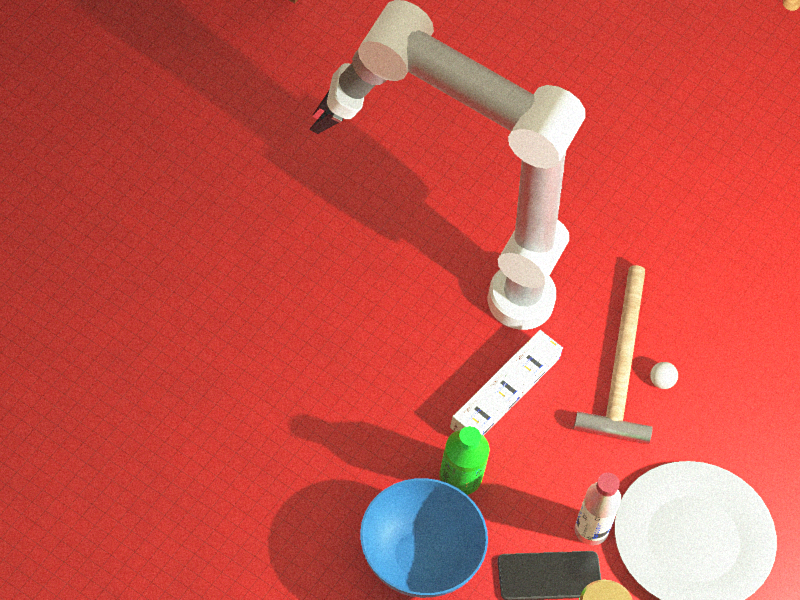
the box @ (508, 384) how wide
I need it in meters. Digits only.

0.05

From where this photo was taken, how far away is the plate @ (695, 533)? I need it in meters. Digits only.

3.29

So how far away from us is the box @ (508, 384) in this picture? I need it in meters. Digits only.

3.35

